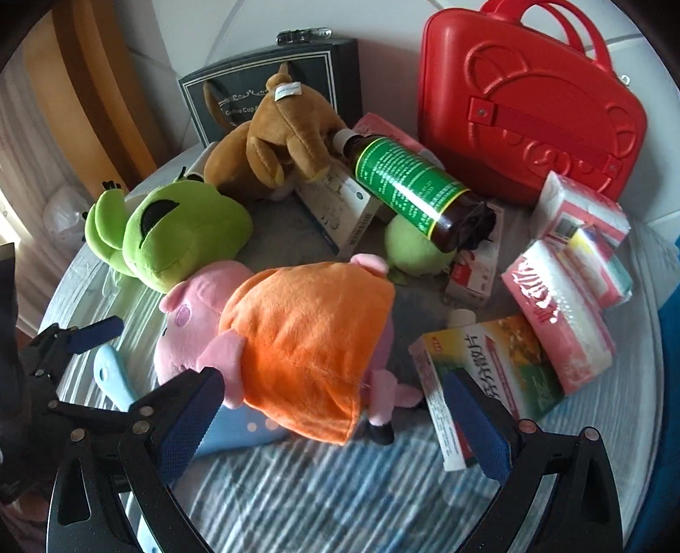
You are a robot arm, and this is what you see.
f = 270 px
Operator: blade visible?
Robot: No.
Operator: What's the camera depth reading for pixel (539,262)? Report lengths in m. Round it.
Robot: 0.15 m.
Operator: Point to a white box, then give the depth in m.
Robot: (340,204), 0.24 m
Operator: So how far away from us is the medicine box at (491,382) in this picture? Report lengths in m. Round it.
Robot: 0.13 m.
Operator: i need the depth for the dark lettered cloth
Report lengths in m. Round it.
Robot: No dark lettered cloth visible.
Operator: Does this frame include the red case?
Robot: Yes.
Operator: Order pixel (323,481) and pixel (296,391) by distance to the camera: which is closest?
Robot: Pixel (296,391).
